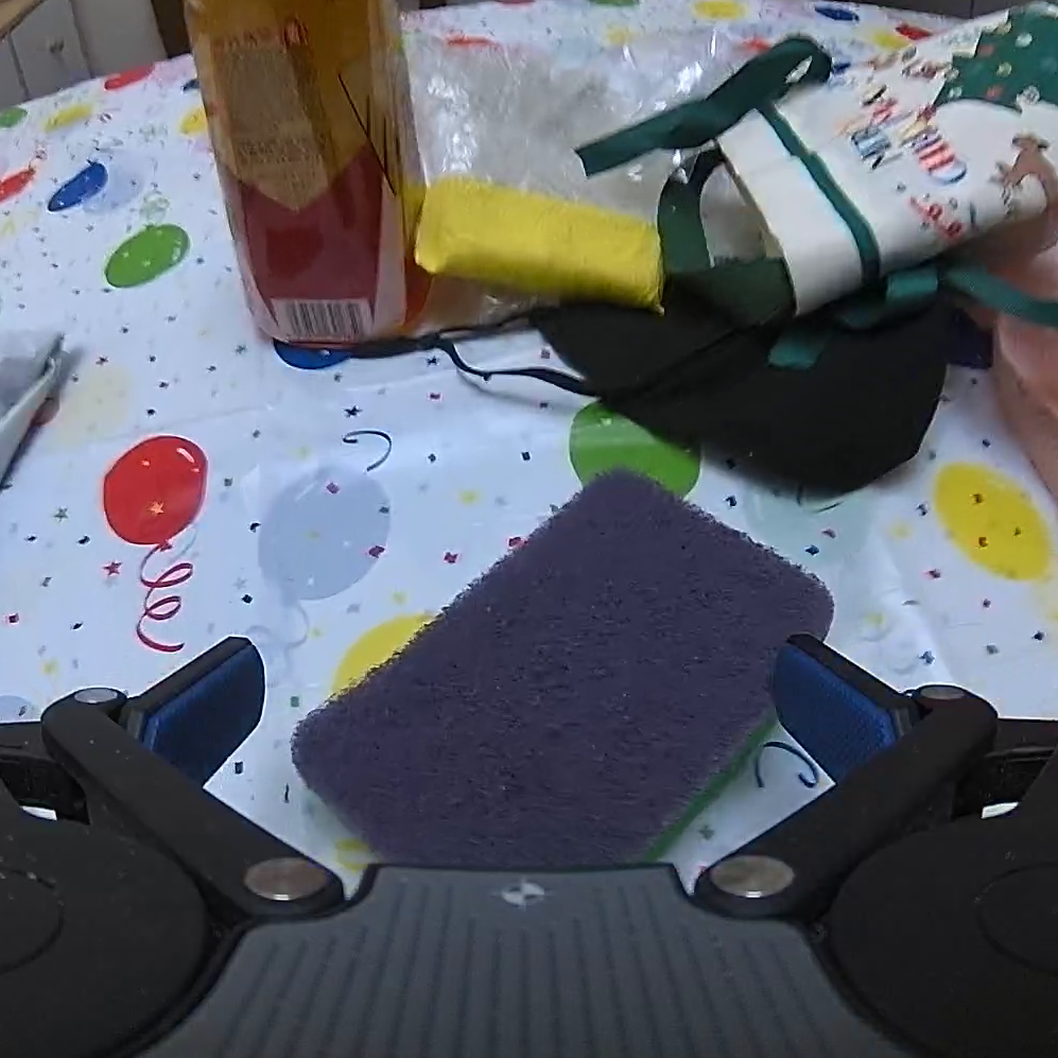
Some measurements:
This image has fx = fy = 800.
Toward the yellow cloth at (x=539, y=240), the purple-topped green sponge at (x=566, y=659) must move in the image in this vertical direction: up.
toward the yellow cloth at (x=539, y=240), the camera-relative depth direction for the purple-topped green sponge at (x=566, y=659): farther
